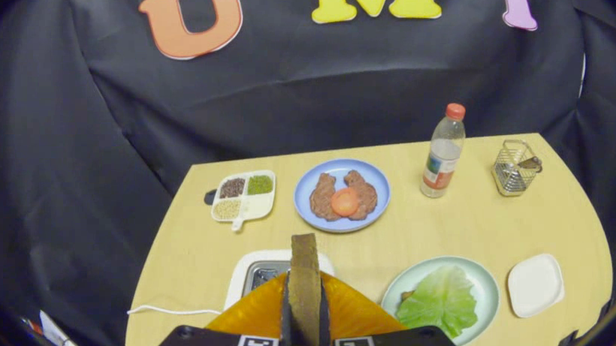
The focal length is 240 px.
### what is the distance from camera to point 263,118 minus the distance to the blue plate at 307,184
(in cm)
15.3 centimeters

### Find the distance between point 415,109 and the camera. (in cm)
66.6 centimeters

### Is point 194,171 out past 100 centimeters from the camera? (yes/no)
no

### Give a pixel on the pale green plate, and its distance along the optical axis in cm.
485,284, 28.1 centimeters

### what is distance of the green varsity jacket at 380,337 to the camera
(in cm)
not in view

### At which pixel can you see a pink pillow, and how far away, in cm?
not found

